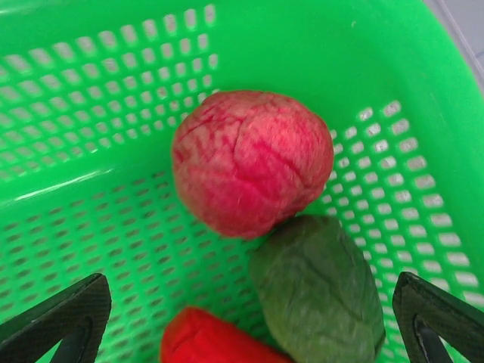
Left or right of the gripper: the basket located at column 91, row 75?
Left.
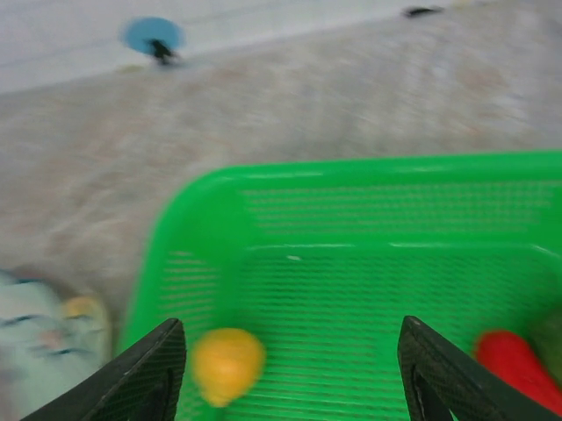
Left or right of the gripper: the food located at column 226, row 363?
Left.
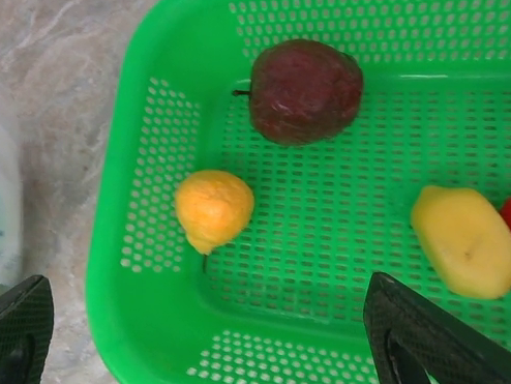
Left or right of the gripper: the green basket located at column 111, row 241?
Left.
